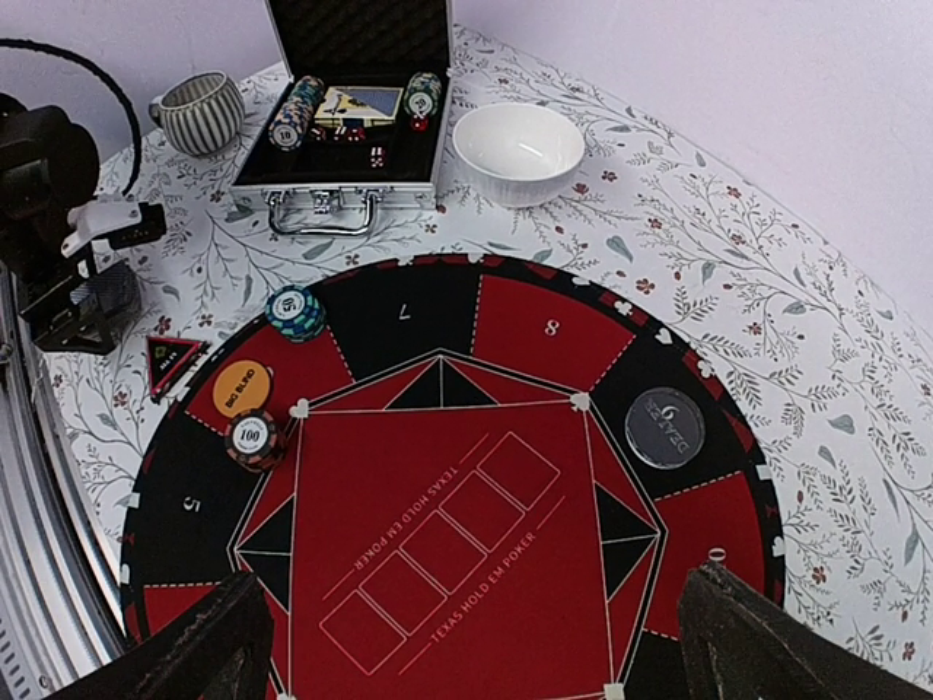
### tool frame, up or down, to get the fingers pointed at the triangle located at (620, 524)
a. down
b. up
a.

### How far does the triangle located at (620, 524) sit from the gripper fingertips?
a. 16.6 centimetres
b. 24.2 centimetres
b.

